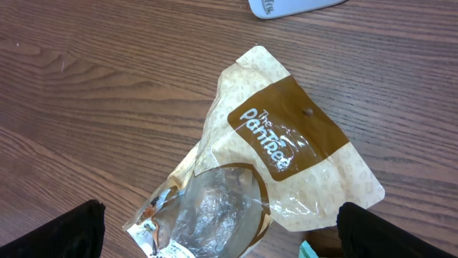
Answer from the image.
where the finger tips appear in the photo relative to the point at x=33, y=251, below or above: above
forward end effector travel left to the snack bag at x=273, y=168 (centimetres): 7
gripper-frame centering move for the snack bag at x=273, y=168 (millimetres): right by 34; down by 28
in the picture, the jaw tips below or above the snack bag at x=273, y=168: below
